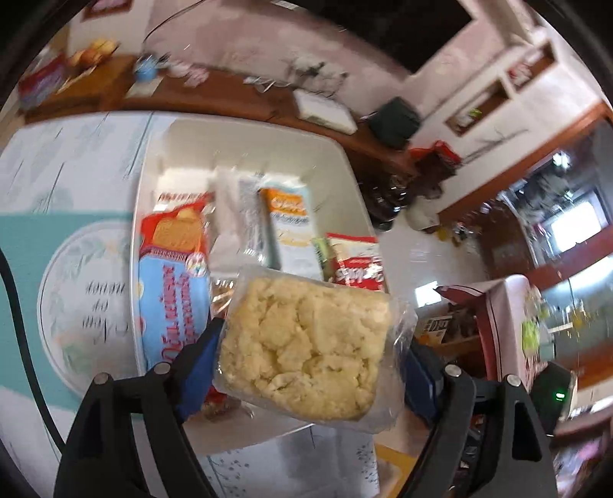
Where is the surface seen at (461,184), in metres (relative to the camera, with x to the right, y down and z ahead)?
(1.263, -0.607, 1.543)

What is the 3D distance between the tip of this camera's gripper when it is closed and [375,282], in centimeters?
12.5

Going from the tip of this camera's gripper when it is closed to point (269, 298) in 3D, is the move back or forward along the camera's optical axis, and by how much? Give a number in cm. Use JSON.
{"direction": "back", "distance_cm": 3.1}

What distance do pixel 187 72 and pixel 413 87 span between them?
1.310m

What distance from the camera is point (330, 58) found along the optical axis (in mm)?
903

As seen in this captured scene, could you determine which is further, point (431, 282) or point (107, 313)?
point (431, 282)

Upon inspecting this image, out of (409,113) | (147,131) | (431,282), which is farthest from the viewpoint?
(431,282)

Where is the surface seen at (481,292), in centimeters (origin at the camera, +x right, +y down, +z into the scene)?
(62.8, 11.6, 66.6)

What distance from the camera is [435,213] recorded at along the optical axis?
66.64 inches

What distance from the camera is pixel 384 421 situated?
78 millimetres

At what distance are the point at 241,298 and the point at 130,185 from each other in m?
0.256

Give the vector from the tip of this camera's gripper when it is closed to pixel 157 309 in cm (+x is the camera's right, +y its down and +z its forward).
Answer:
(-10.7, 0.1, 1.3)

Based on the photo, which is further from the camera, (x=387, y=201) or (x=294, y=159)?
(x=387, y=201)

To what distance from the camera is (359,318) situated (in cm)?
9.3

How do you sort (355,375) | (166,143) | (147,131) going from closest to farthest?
1. (355,375)
2. (166,143)
3. (147,131)

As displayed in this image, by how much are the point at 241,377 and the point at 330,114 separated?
121.6cm

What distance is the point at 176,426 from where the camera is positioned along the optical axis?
0.151 feet

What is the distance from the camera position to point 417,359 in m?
0.080

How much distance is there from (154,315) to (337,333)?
0.131 metres

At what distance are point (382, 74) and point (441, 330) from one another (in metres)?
1.574

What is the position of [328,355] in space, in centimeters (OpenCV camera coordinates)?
(0.9, 3.8, 8.7)

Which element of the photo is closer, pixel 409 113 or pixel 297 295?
pixel 297 295

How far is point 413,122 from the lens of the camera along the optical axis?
110.1cm

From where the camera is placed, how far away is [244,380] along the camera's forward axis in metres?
0.085

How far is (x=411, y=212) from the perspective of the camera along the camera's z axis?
1.686 m

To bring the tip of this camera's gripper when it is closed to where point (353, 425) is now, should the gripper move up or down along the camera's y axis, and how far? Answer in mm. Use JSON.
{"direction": "down", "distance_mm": 34}

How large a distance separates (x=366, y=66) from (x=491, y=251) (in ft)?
8.471
